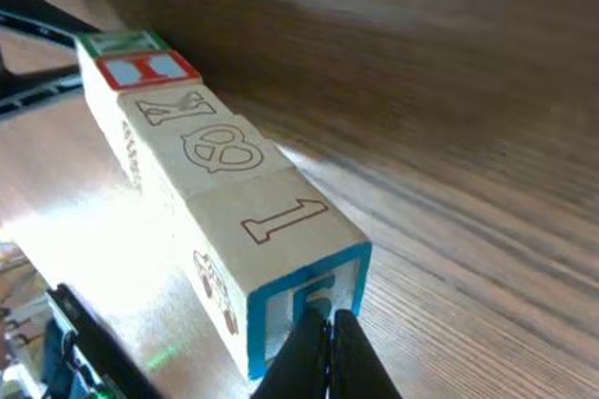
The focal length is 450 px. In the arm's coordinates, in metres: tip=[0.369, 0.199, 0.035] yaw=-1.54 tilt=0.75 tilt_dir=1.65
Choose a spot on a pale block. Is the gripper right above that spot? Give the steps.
Pale block: at (292, 250)
Where the gripper would land: (437, 237)
Gap right in the picture ≈ -0.009 m
Gap up in the picture ≈ 0.016 m (as if seen from straight overhead; perspective puts the point's pixel below the landing spot)
Picture right, in the arm's axes = (cos(yaw), sin(yaw)) = (cos(-1.54), sin(-1.54)) = (0.031, -1.000)
Picture up, in the arm's axes = (-sin(yaw), cos(yaw)) = (1.000, 0.031)
Move = gap right * picture right + gap up * picture up = -0.009 * (0.031, -1.000) + 0.016 * (1.000, 0.031) = (0.016, 0.009) m
Goal = tip + move = (0.369, 0.199) + (0.016, 0.009) = (0.385, 0.208) m
Distance to move = sqrt(0.016^2 + 0.009^2) = 0.018 m
Lined up (within 0.02 m)? 0.018 < 0.02, so yes
